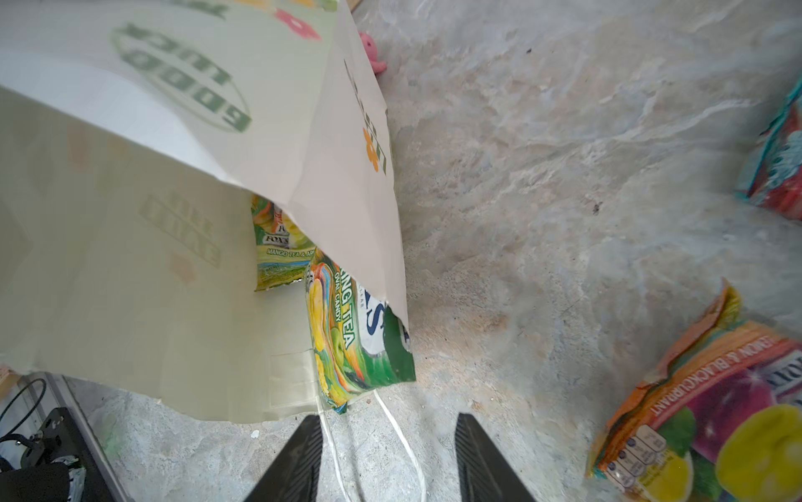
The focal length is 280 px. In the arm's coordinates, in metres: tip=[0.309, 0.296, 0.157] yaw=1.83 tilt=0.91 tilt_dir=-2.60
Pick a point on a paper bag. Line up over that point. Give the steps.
Paper bag: at (168, 107)
Spot straight below the gripper: (444, 410)
Offset right in the image ≈ -0.026 m
Offset up in the image ≈ 0.068 m
Image right, in the arm's axes = (cos(yaw), sin(yaw)) = (cos(1.83), sin(1.83)) = (-0.256, 0.967)
Image up, in the arm's axes = (-sin(yaw), cos(yaw)) = (-0.967, -0.256)
Move = offset right · image right + offset up · image up = -0.026 · (-0.256, 0.967) + 0.068 · (-0.967, -0.256) = (-0.059, -0.043) m
New position = tip + move = (0.309, 0.296) + (-0.059, -0.043) = (0.250, 0.253) m
Length of the move = √((-0.059)² + (-0.043)²) = 0.073 m
Lined up before the move (within 0.02 m)? 0.073 ≥ 0.02, so no
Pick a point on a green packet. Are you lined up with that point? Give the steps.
Green packet: at (360, 337)
Spot straight below the gripper: (444, 410)
Offset right in the image ≈ -0.028 m
Offset up in the image ≈ 0.038 m
Image right, in the arm's axes = (cos(yaw), sin(yaw)) = (cos(1.83), sin(1.83)) = (-0.256, 0.967)
Image up, in the arm's axes = (-sin(yaw), cos(yaw)) = (-0.967, -0.256)
Move = offset right · image right + offset up · image up = -0.028 · (-0.256, 0.967) + 0.038 · (-0.967, -0.256) = (-0.030, -0.037) m
New position = tip + move = (0.309, 0.296) + (-0.030, -0.037) = (0.279, 0.259) m
Length of the move = √((-0.030)² + (-0.037)²) = 0.048 m
Lined up (within 0.02 m)? 0.048 ≥ 0.02, so no
